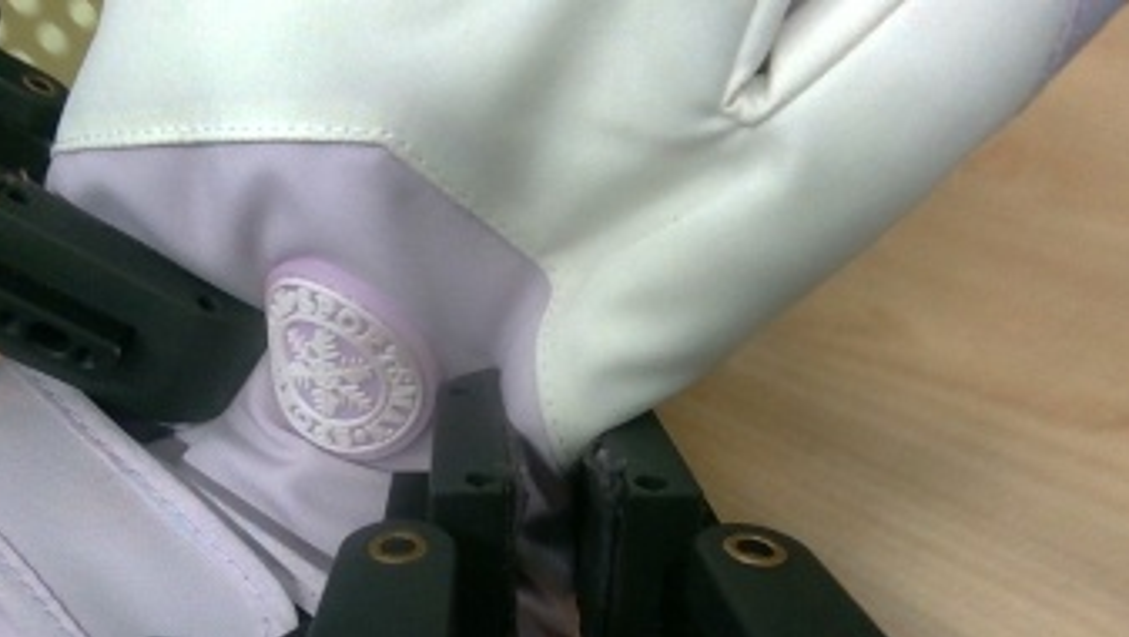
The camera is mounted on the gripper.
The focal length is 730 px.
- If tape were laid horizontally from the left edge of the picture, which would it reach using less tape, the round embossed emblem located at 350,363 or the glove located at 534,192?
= the round embossed emblem
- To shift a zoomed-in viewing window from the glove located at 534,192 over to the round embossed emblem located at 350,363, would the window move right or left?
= left
